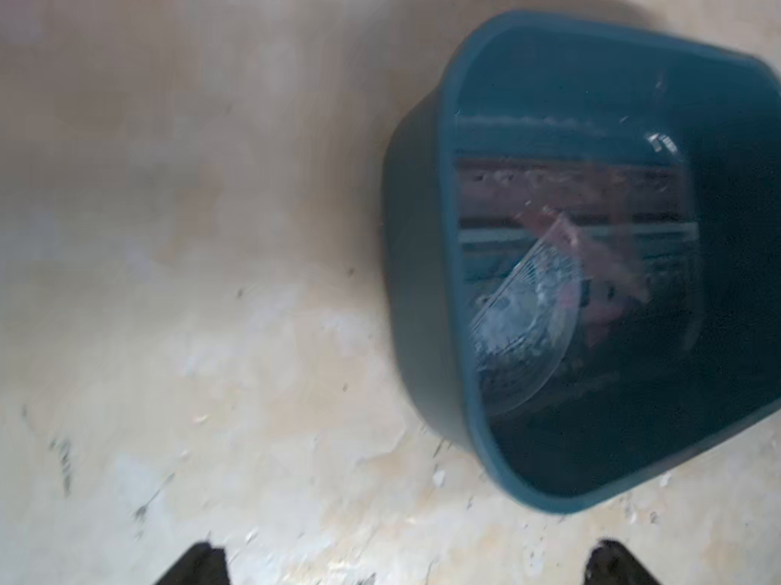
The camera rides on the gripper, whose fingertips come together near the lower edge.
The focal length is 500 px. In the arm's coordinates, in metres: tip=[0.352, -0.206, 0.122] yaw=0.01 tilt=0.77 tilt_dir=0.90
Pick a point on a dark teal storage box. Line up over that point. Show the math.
Dark teal storage box: at (601, 257)
Going straight down, the gripper lands at: (264, 453)
Offset right in the image: about 0.177 m
Offset up in the image: about 0.080 m
Image right, in the arm's axes = (cos(yaw), sin(yaw)) = (cos(0.01), sin(0.01)) = (1.000, 0.010)
Image up, in the arm's axes = (-sin(yaw), cos(yaw)) = (-0.010, 1.000)
Move = offset right * image right + offset up * image up = 0.177 * (1.000, 0.010) + 0.080 * (-0.010, 1.000) = (0.176, 0.082) m
Goal = tip + move = (0.352, -0.206) + (0.176, 0.082) = (0.528, -0.124) m
Distance to move = sqrt(0.176^2 + 0.082^2) = 0.194 m
Lined up before the move (within 0.02 m)? 0.194 >= 0.02, so no
